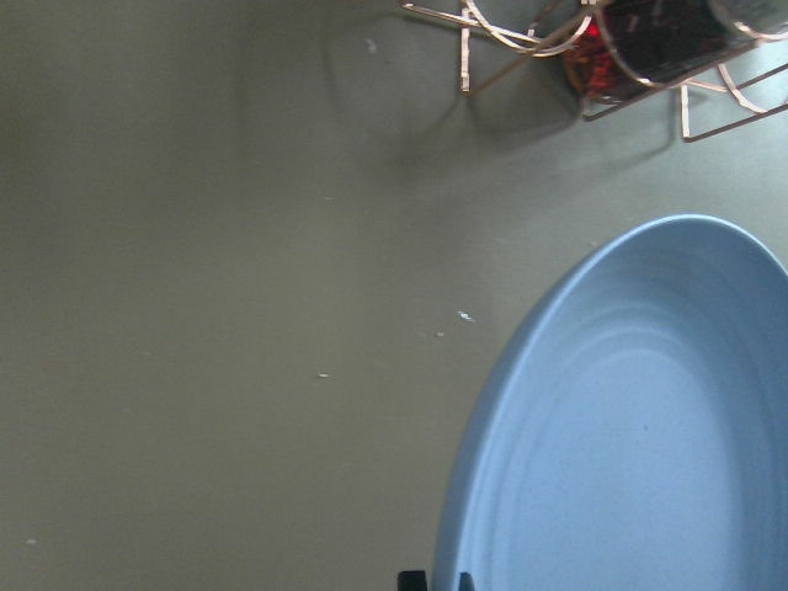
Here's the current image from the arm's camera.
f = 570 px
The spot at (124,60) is 0.00 m above the table.
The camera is 0.28 m above the table.
